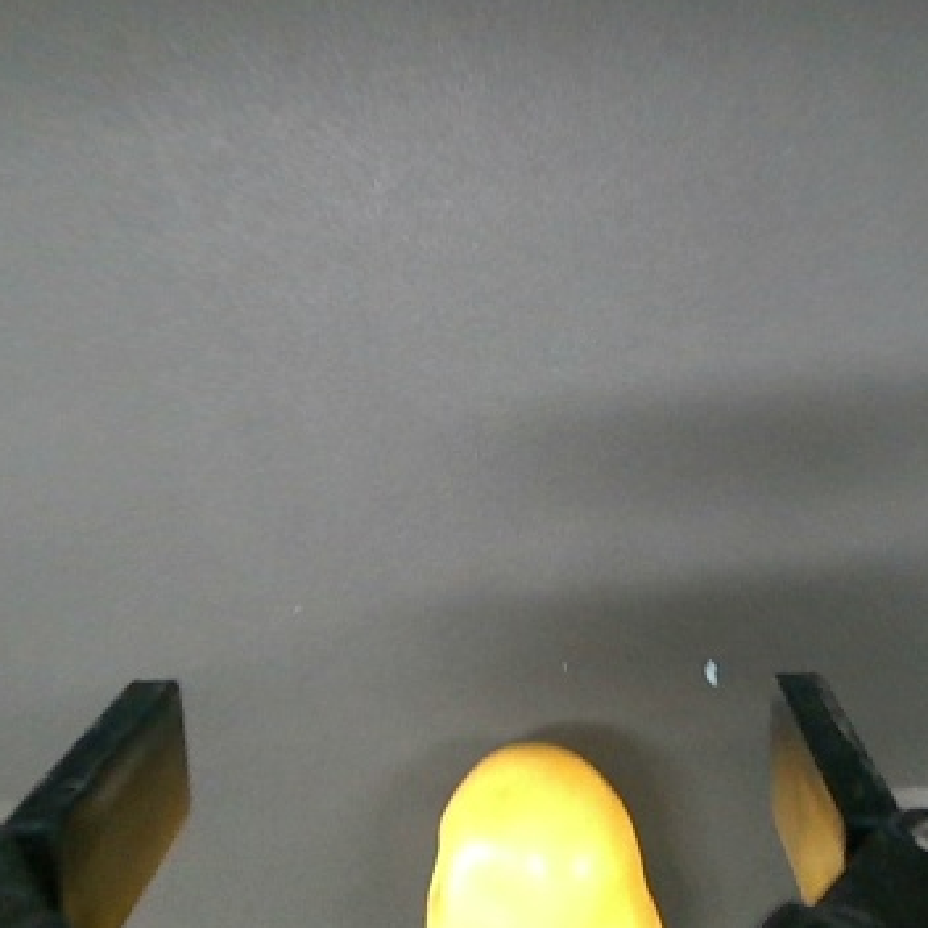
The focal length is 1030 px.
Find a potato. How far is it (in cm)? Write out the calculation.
Location: (539, 871)
Edges: (436, 860), (641, 860)
Size in pixels = 641 - 436 = 205 px
Actual size ≈ 5.8 cm
Distance = focal length · actual size / size in pixels = 1030 · 5.8 / 205 = 29.1 cm
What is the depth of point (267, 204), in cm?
30.5
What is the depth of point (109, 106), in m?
0.305
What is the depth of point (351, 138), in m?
0.303
